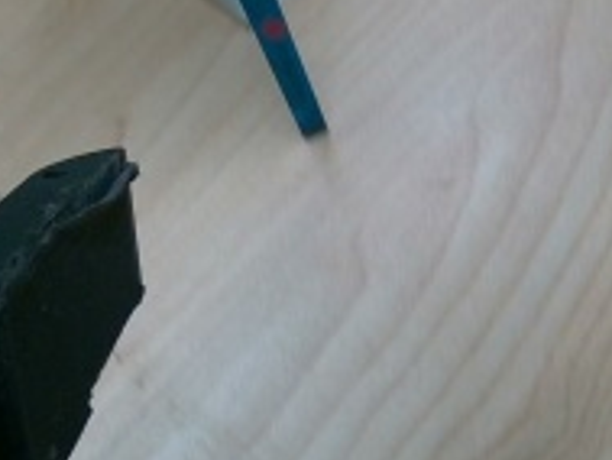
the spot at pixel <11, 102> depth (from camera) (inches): 10
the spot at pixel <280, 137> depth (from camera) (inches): 9
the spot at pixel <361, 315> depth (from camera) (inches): 7
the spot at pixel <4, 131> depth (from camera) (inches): 10
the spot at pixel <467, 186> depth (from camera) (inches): 8
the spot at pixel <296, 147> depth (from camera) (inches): 9
